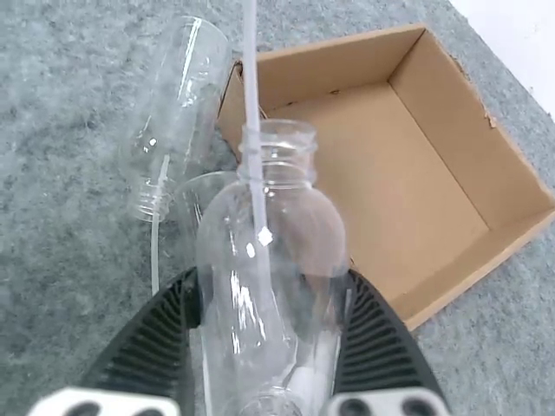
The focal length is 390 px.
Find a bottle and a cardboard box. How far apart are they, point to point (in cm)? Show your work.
Bottle: pixel (270, 335), depth ≈ 11.8 cm
Cardboard box: pixel (438, 198), depth ≈ 29.3 cm
Offset in the image plane ≈ 13.1 cm
Depth offset = 29.3 - 11.8 = 17.5 cm
Distance = √(offset in the image plane² + depth offset²) = √(13.1² + 17.5²) = 21.9 cm
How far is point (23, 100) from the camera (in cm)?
21.9
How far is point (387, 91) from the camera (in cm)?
31.8
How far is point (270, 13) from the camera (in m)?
0.324
